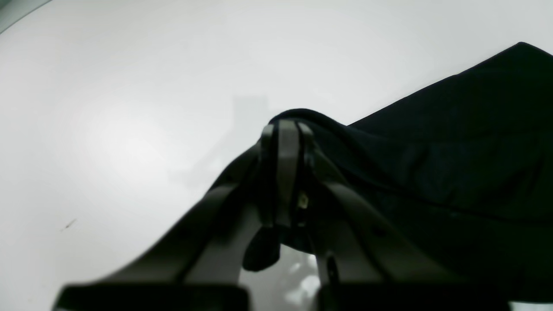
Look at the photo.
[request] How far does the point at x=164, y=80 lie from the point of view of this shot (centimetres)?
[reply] 28.4
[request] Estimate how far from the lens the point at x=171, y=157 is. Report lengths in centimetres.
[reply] 26.3
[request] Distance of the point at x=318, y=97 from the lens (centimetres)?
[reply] 26.8
